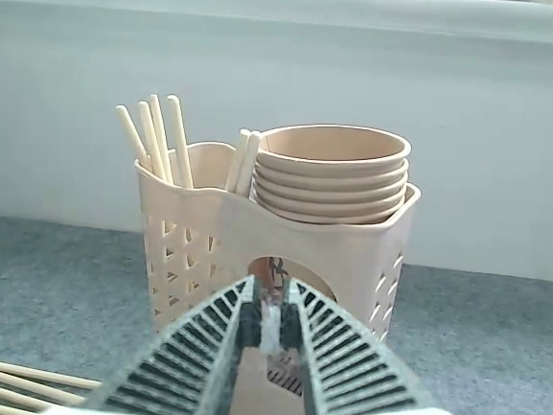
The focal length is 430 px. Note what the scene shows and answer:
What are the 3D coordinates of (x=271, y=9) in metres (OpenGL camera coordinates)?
(-0.004, 0.181, -0.395)

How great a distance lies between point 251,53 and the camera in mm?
432

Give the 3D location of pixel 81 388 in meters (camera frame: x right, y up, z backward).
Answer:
(-0.130, -0.121, -0.294)

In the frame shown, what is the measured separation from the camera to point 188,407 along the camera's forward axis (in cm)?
8.4

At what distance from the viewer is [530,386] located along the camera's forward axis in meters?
0.316

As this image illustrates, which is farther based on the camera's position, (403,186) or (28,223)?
(28,223)

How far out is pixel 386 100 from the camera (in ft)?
1.401

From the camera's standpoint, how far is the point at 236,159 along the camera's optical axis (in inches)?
7.70

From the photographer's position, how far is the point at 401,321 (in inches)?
15.11

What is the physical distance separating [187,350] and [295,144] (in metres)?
0.156

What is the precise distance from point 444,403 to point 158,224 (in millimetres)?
228

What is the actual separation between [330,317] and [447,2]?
1.160 ft

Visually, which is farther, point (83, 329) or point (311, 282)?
point (83, 329)

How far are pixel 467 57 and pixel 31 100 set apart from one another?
18.16 inches

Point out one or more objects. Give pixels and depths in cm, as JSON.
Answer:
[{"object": "basket", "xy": [201, 235], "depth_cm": 22.5}]

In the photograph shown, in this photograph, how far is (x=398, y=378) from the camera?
0.089 metres

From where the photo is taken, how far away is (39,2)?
17.11 inches

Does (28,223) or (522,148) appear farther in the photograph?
(28,223)
